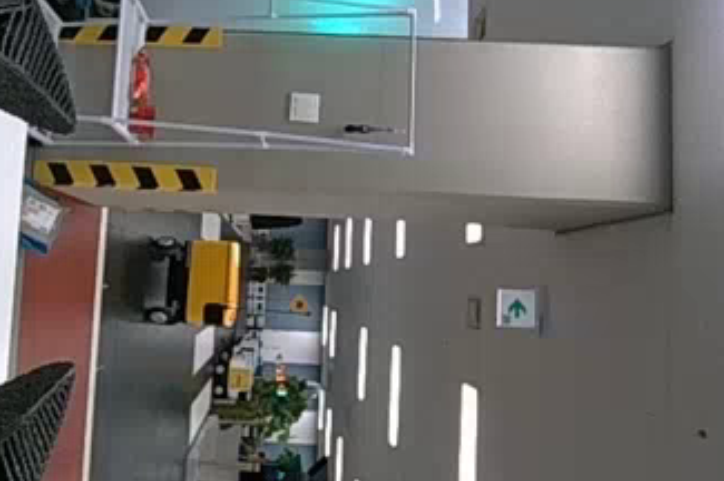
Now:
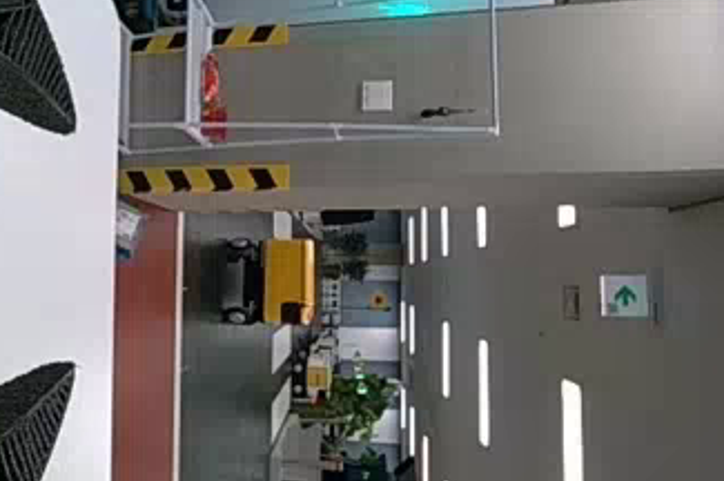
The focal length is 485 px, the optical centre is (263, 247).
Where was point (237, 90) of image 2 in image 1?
[167, 89]
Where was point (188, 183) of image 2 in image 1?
[112, 179]
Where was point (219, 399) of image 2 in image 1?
[136, 400]
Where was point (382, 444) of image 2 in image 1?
[298, 445]
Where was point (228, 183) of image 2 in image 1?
[153, 182]
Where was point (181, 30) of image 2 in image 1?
[113, 23]
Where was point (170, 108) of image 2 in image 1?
[97, 101]
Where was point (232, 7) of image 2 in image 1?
[170, 7]
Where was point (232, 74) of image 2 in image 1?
[163, 73]
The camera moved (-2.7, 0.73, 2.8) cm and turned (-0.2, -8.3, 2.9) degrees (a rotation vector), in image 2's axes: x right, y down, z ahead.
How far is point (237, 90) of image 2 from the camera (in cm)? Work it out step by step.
Match in image 1: (167, 89)
Lens distortion: small
With the camera's turn undone = (167, 89) rotated by (0.2, 8.3, -2.9) degrees = (231, 93)
Shift in x = 231 - 237 = -6 px, too small to triangulate
Estimated depth ≈ 209.5 cm
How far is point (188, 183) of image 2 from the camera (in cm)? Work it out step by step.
Match in image 1: (112, 179)
Lens distortion: small
With the camera's turn undone = (112, 179) rotated by (0.2, 8.3, -2.9) degrees = (183, 185)
Shift in x = 183 - 188 = -5 px, too small to triangulate
Estimated depth ≈ 213.8 cm
